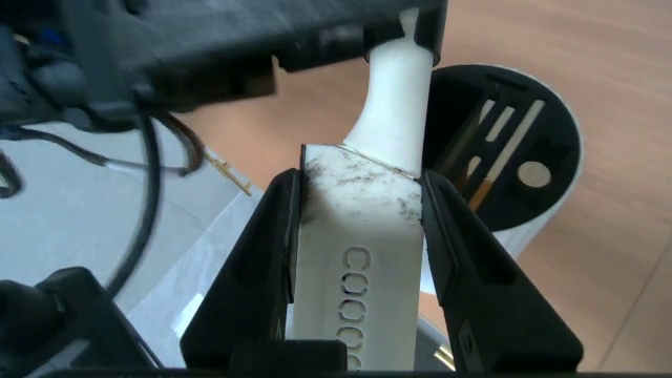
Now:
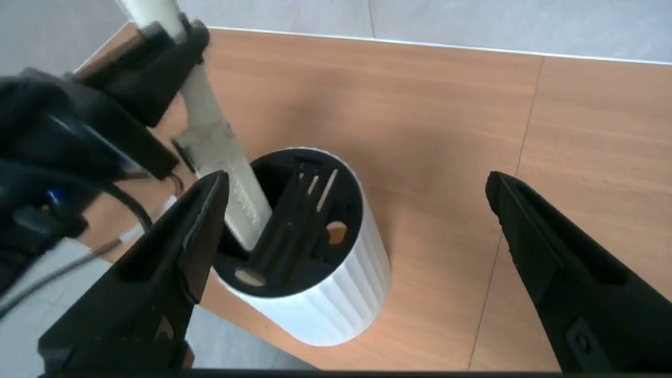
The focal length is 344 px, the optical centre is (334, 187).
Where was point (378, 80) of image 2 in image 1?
[539, 16]
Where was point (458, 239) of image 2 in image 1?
[613, 221]
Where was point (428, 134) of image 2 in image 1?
[597, 92]
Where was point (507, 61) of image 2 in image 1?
out of view
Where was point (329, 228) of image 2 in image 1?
[524, 167]
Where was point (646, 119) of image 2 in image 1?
out of view
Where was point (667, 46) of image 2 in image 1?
out of view
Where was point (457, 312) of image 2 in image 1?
[597, 300]
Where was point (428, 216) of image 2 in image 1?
[579, 186]
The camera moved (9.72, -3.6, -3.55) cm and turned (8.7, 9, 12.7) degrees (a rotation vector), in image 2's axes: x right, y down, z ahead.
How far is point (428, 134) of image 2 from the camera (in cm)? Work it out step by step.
Match in image 1: (597, 92)
Lens distortion: small
Without the rotation = (597, 92) rotated by (-8.7, -9, -12.7) degrees = (495, 110)
Shift in x = 495 - 428 = 67 px
Pixels from centre = 495 - 334 = 161 px
Depth = (focal length · move right - pixels from centre · move ahead) / shift = (344 · 9.72 - 161 · (-3.55)) / 67 = (3343.68 - (-571.55)) / 67 = 3915.23 / 67 = 58.4 cm
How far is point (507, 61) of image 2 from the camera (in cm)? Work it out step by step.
Match in image 1: out of view, so can't triangulate
Depth ≈ 62.2 cm
